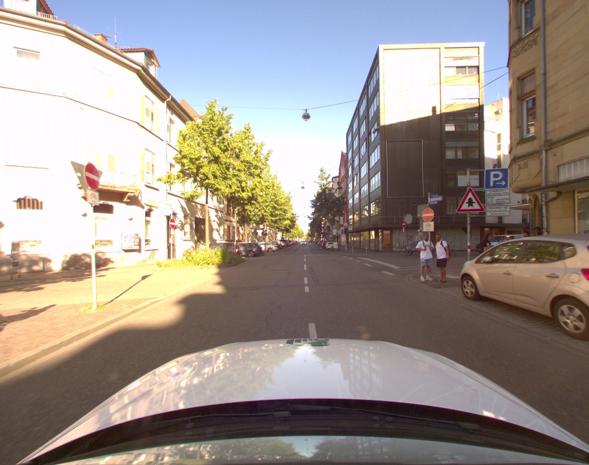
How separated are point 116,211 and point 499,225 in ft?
123

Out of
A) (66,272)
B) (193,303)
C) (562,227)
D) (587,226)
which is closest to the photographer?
(193,303)

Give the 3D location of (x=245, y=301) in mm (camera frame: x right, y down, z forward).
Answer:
(-1232, 1720, 6654)

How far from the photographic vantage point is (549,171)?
873 centimetres

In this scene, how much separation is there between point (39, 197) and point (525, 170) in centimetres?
2301

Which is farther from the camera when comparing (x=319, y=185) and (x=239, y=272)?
(x=319, y=185)

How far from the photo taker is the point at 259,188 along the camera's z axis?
95.6 ft

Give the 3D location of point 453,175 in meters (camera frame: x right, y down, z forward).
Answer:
(19.78, -6.96, 32.11)

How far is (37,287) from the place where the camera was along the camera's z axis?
381 inches

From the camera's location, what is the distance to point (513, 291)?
16.8ft

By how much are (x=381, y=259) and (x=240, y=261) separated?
35.5 ft

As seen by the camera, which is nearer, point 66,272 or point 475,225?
point 66,272

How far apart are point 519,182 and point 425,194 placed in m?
19.6

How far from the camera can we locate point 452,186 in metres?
28.7

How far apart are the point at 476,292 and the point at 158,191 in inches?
839

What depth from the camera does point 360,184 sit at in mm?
41203

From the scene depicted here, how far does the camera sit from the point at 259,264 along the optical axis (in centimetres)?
1717

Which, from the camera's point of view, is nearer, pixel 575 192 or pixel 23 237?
pixel 575 192

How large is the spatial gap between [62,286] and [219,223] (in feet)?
82.0

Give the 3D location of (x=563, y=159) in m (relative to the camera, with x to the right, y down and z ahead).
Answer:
(8.77, -2.34, 8.27)

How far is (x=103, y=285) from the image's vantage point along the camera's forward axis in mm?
9740

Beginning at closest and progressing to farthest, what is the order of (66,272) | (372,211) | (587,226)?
(587,226) < (66,272) < (372,211)

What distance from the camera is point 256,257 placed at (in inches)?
986
